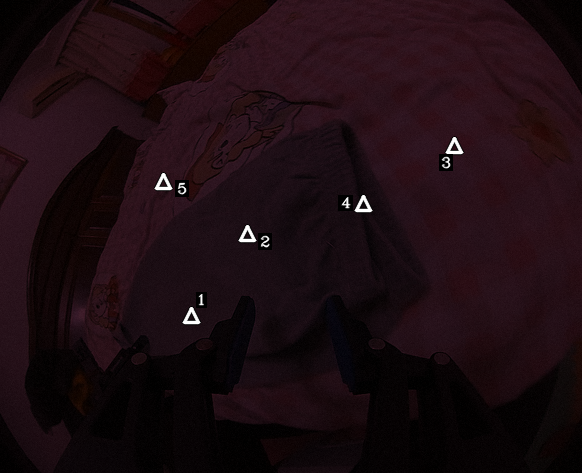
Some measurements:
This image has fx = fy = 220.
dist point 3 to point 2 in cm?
16.1 cm
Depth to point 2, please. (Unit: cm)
17.7 cm
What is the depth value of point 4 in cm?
13.0 cm
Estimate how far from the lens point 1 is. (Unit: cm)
22.3 cm
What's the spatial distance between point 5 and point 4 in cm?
55.9 cm
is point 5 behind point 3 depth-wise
yes
